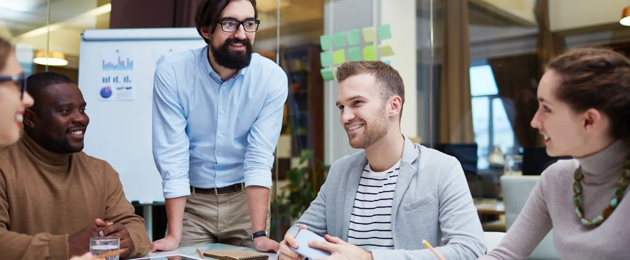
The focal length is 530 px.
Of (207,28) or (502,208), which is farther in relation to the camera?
(502,208)

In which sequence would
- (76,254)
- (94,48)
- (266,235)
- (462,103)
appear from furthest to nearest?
1. (462,103)
2. (94,48)
3. (266,235)
4. (76,254)

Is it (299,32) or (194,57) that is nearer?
(194,57)

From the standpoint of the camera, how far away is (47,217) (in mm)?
1887

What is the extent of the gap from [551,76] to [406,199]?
57cm

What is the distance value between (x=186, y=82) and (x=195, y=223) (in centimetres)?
62

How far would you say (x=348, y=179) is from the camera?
6.06 feet

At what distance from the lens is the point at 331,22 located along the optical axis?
4.48 metres

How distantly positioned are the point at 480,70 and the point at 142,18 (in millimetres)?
2594

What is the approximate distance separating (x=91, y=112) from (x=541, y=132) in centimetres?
276

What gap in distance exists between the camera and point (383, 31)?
165 inches

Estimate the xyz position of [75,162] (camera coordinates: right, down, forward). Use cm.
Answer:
(-92, 13, 201)

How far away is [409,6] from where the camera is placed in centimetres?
431

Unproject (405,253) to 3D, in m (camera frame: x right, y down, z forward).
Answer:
(0.26, 0.35, 1.49)

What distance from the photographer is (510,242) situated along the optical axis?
1.48 m

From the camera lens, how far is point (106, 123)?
3.30m

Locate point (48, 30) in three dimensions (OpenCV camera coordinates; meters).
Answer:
(-2.18, -0.81, 4.30)

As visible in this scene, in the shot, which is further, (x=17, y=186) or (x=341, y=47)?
(x=341, y=47)

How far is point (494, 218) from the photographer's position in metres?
3.90

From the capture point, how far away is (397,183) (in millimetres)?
1697

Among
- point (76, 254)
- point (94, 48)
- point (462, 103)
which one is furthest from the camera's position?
point (462, 103)

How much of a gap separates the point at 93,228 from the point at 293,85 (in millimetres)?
3050

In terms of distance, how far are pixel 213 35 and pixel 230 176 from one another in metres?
0.62
